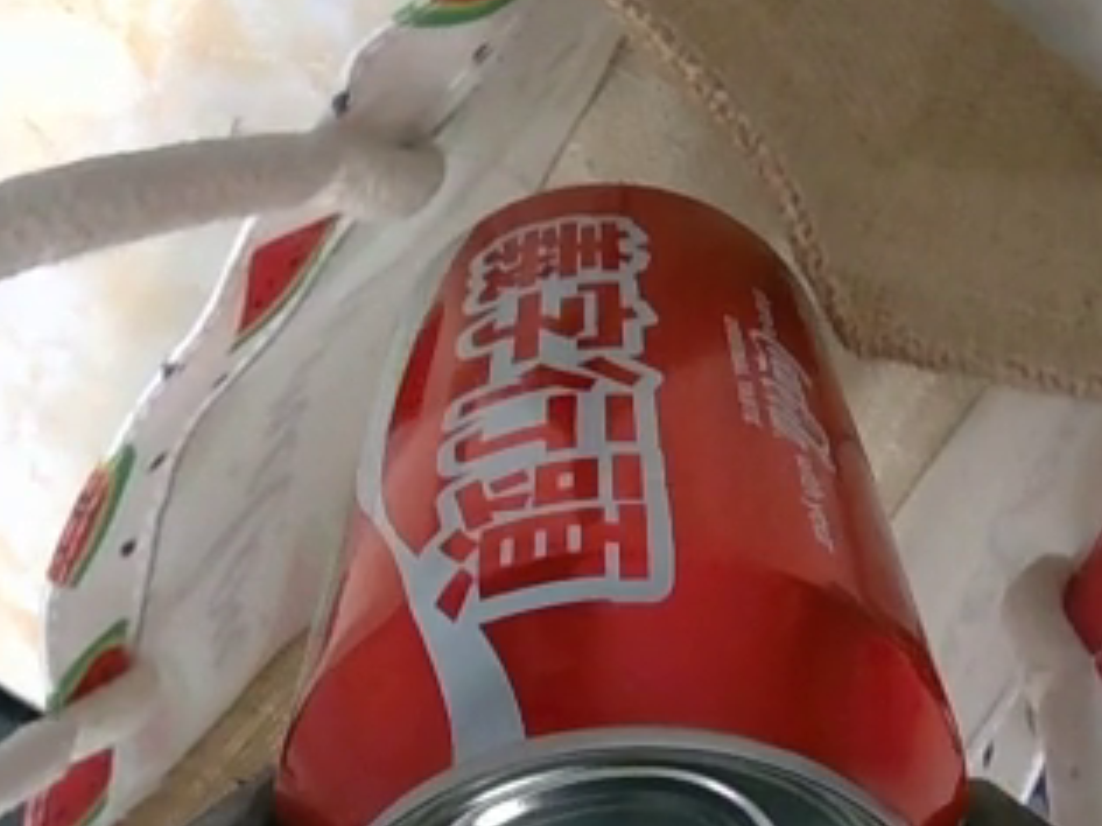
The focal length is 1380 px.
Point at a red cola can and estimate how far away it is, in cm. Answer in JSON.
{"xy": [624, 757], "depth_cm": 10.2}
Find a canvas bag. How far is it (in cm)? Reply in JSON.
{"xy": [662, 19], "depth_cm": 16.0}
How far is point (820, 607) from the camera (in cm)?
11.3
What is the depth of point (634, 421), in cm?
12.7
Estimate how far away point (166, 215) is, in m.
0.151
